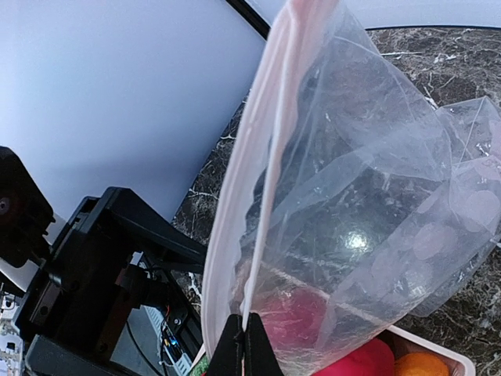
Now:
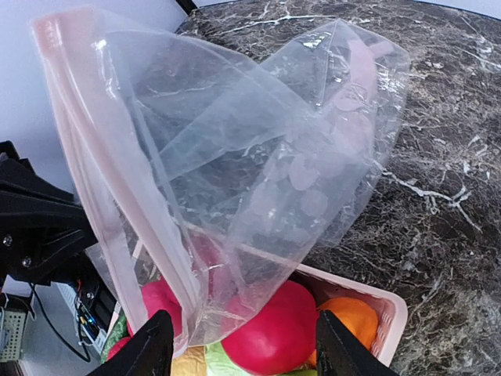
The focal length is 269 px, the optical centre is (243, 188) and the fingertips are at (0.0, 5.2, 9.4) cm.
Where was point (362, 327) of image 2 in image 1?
out of view
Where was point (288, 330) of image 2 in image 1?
out of view
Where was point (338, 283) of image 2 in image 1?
[418, 342]
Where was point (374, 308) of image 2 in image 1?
[447, 364]
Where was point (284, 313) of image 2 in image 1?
[365, 370]
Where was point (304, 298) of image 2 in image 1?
[384, 353]
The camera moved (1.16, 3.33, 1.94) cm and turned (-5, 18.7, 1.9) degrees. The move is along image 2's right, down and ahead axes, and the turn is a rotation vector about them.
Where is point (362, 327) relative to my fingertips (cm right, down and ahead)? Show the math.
Same point in image 1: out of view, so can't triangulate
Estimated depth ≈ 18.8 cm
Right of the camera ≈ 10.0 cm
Down from the camera ≈ 11.6 cm
From the fingertips = (right, down, depth) - fingertips = (10.0, 11.6, 18.8) - (0.0, 5.2, 9.4) = (10.0, 6.4, 9.4) cm
Between the fingers? no
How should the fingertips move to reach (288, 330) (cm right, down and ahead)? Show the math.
Same point in image 1: out of view, so can't triangulate
Estimated depth ≈ 16.1 cm
Right of the camera ≈ 3.0 cm
Down from the camera ≈ 9.5 cm
From the fingertips = (right, down, depth) - fingertips = (3.0, 9.5, 16.1) - (0.0, 5.2, 9.4) = (3.0, 4.3, 6.7) cm
Between the fingers? no
